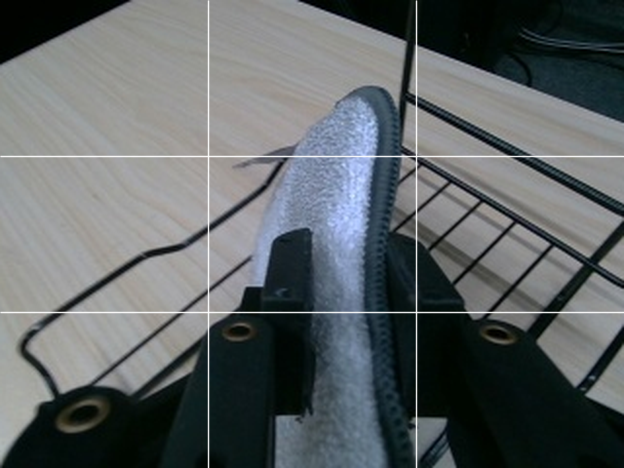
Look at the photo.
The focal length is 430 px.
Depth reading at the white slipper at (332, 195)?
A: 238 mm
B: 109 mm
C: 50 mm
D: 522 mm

B: 109 mm

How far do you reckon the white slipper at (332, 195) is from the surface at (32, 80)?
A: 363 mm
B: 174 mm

A: 363 mm

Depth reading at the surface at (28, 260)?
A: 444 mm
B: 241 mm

B: 241 mm

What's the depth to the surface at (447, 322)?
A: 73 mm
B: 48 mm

A: 73 mm

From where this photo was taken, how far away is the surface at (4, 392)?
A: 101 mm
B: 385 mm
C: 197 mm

C: 197 mm

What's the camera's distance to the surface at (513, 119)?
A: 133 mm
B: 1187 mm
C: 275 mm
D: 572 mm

C: 275 mm

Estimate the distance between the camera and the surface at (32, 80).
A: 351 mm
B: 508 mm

A: 351 mm

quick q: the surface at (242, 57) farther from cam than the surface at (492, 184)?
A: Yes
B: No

A: Yes

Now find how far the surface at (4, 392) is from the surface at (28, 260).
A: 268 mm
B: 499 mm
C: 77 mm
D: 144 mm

C: 77 mm

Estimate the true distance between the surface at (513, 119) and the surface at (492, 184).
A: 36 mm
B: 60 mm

B: 60 mm

